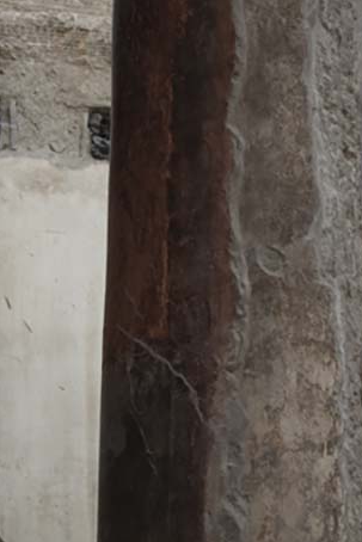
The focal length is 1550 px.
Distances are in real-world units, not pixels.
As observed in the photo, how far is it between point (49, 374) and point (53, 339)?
0.15 m

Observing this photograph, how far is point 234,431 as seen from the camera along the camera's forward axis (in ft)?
8.31

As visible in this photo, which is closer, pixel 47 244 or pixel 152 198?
pixel 152 198

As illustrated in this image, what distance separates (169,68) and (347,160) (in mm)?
360

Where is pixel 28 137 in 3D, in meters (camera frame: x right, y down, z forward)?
(-0.64, -0.56, 6.53)

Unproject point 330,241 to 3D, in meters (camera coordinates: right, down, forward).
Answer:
(0.26, -0.05, 2.69)

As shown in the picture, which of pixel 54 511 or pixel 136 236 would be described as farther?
pixel 54 511

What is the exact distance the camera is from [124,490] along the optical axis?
262 cm

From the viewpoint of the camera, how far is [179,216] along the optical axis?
268cm

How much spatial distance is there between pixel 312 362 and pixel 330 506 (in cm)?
24

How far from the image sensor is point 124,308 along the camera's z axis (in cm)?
271

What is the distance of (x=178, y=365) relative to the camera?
260cm

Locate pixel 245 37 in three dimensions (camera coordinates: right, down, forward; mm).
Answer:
(115, -416, 2764)

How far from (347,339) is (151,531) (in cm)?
47

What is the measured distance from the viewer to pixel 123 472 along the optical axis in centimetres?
263

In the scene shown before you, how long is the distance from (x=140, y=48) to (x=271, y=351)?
0.65m

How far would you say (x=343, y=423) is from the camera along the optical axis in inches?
102

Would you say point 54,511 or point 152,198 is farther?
point 54,511

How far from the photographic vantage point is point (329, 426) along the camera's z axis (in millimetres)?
2574

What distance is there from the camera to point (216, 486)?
2.50 meters

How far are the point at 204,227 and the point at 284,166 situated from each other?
7.1 inches
